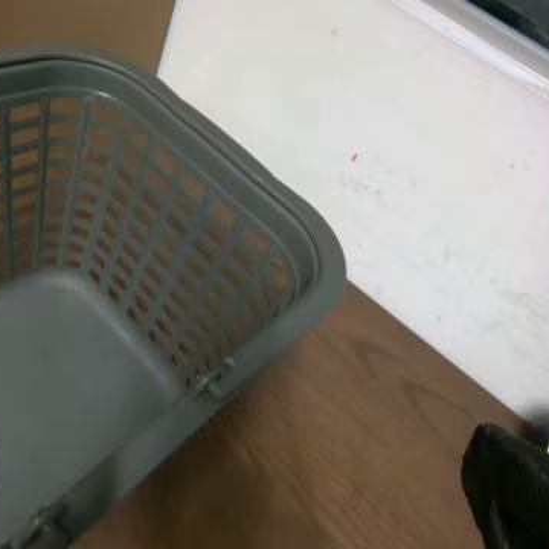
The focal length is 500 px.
Prompt: Left of the end effector or right of it, where's the grey plastic basket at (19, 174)? Tell me briefly.
Response: Going by the photo, left.

Prompt: In gripper-forward terms, how far away is the grey plastic basket from the tips? Give it in cm. Tell me briefly.
Response: Roughly 35.3 centimeters.

